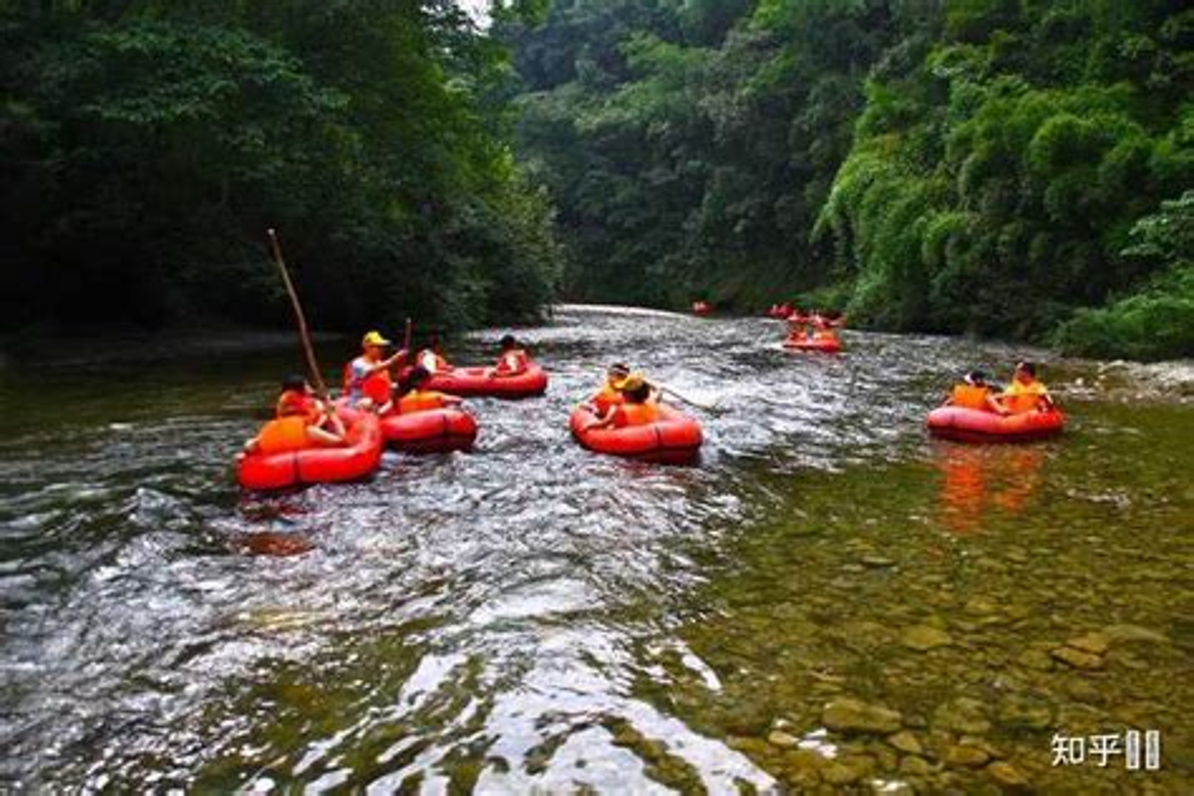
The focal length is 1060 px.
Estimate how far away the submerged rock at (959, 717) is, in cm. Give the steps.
Edge pixels: (934, 721), (990, 722)
Actual span ≈ 20.4 cm
Apparent span = √((990 − 934)² + (722 − 721)²) = 56 px
Distance from the camera = focal length × actual span / apparent span = 1060 × 20.4 / 56 = 386.1 cm
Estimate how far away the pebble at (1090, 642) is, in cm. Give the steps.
Edge pixels: (1067, 640), (1108, 648)
Actual span ≈ 18.3 cm
Apparent span = √((1108 − 1067)² + (648 − 640)²) = 42 px
Distance from the camera = focal length × actual span / apparent span = 1060 × 18.3 / 42 = 461.9 cm
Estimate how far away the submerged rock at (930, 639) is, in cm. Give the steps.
Edge pixels: (901, 638), (952, 638)
Actual span ≈ 22.6 cm
Apparent span = 952 − 901 = 51 px
Distance from the camera = focal length × actual span / apparent span = 1060 × 22.6 / 51 = 469.7 cm
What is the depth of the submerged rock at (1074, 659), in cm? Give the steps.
Edge pixels: (1050, 651), (1103, 664)
Actual span ≈ 22.6 cm
Apparent span = √((1103 − 1050)² + (664 − 651)²) = 55 px
Distance from the camera = focal length × actual span / apparent span = 1060 × 22.6 / 55 = 435.6 cm
